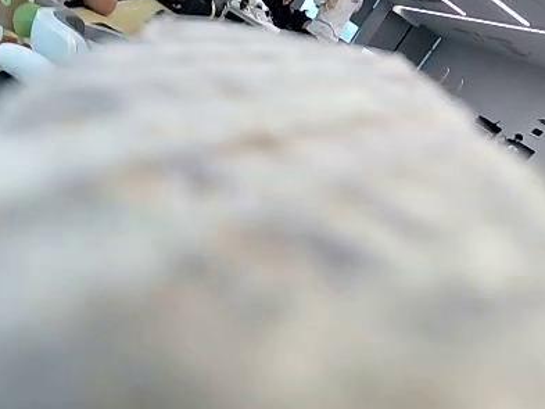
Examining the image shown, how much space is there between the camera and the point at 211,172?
0.163ft

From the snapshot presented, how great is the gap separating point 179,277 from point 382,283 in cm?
2.0

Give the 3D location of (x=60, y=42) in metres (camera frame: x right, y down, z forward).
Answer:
(-0.256, -0.196, 0.512)

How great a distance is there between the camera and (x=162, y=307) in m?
0.039

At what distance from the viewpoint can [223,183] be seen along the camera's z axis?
0.160ft

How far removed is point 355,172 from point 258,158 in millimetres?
12

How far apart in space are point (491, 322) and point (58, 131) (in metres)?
0.055

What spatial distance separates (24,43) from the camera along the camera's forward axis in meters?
0.584

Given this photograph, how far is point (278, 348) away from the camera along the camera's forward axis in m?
0.037

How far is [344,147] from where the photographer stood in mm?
56

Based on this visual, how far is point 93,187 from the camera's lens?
47mm

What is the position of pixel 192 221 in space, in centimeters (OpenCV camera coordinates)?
(-0.9, 0.2, 4.5)

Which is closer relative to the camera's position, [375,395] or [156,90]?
[375,395]

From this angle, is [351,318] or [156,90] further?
[156,90]

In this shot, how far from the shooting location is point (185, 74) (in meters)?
0.065

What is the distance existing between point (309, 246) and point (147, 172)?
21mm

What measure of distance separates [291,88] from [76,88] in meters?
0.033

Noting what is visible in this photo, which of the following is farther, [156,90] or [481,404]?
[156,90]

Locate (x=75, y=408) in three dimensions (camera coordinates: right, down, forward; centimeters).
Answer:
(-1.5, 1.6, 3.3)

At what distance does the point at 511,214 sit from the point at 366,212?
19 millimetres

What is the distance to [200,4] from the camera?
45.90 inches
